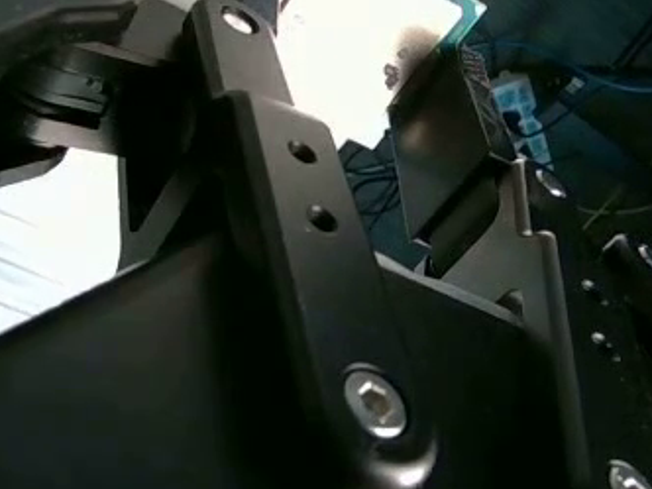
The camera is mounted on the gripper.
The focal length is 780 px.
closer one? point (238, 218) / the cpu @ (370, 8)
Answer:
point (238, 218)
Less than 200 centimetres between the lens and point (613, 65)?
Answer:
yep
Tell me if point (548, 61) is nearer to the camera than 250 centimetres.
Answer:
yep
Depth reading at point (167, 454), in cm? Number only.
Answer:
6.4
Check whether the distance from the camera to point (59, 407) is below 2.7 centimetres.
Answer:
nope
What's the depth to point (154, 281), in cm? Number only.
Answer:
7.7
